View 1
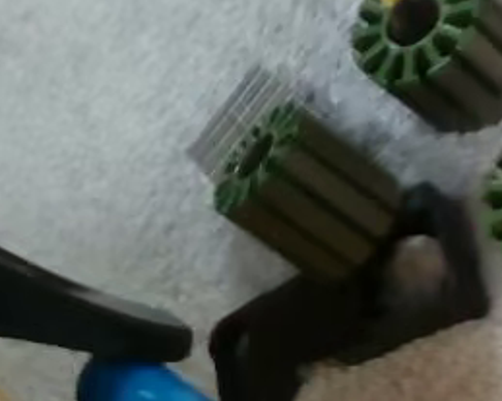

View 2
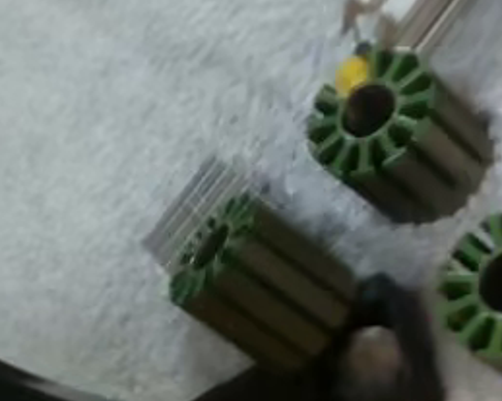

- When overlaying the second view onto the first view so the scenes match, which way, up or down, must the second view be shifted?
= up
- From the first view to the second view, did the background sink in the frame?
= yes
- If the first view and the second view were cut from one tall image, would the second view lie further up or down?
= up
